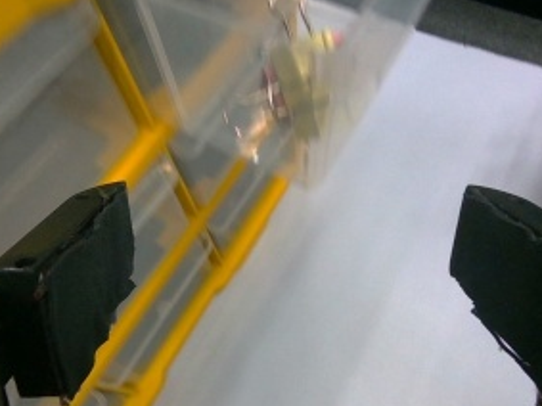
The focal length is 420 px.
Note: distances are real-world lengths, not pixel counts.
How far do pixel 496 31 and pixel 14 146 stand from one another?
1433 mm

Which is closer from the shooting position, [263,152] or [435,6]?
[263,152]

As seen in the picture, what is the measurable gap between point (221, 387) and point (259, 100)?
277 mm

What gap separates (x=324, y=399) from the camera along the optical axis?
33.6 centimetres

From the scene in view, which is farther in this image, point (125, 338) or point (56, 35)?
point (125, 338)

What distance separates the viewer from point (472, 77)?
477 mm

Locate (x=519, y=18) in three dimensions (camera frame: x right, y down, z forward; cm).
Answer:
(74.4, -55.4, 125.3)

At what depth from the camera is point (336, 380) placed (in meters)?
0.342

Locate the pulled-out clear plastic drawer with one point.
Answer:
(309, 69)

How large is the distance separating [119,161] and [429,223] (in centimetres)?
30.7

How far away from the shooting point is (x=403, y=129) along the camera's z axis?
45.1 centimetres

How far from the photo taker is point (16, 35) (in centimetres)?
11.7

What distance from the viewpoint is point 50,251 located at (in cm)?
6.7

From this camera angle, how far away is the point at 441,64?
489 mm

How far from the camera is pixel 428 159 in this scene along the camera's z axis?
432 mm

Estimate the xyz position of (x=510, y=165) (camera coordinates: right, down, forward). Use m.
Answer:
(0.240, -0.038, 0.424)

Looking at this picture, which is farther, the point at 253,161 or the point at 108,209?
the point at 253,161

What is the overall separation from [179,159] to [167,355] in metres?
0.186
